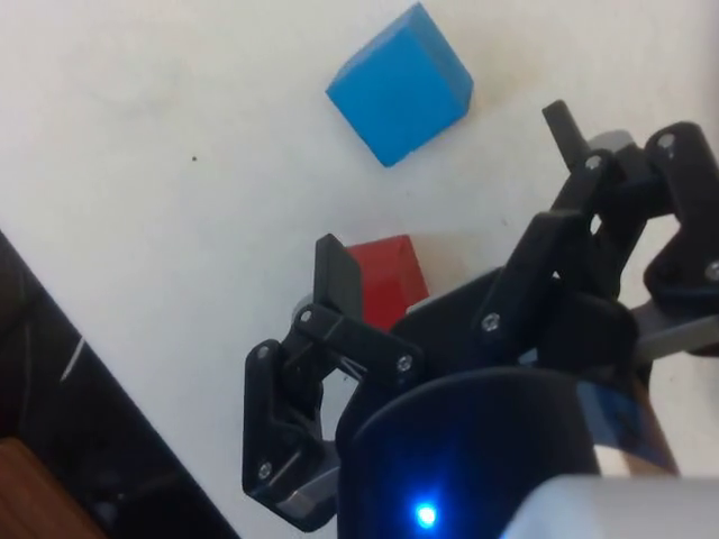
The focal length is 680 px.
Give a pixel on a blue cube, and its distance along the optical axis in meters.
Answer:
(399, 83), 0.316 meters

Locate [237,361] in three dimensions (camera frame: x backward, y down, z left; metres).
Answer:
(-0.500, 0.058, 0.091)

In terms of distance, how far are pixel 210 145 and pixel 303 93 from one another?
68 mm

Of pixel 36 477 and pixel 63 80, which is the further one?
pixel 36 477

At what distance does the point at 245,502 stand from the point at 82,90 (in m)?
0.359

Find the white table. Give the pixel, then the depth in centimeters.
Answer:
(170,146), 41.4 centimeters

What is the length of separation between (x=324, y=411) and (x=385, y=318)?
151 millimetres

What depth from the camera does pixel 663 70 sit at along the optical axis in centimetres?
33.9

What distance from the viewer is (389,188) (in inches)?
15.78

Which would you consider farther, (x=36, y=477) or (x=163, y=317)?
(x=36, y=477)

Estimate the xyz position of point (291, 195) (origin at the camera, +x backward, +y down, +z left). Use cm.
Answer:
(-41.6, -5.2, 4.3)

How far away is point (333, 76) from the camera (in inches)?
14.63

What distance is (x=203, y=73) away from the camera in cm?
38.5

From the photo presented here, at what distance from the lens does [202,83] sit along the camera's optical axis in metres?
0.388

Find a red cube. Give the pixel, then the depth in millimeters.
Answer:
[388,281], 378 millimeters

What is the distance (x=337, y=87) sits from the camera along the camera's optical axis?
0.324m

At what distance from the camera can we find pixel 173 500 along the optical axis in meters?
1.320

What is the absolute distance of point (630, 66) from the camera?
13.42 inches

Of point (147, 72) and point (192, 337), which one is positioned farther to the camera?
point (192, 337)

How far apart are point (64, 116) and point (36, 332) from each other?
825 millimetres
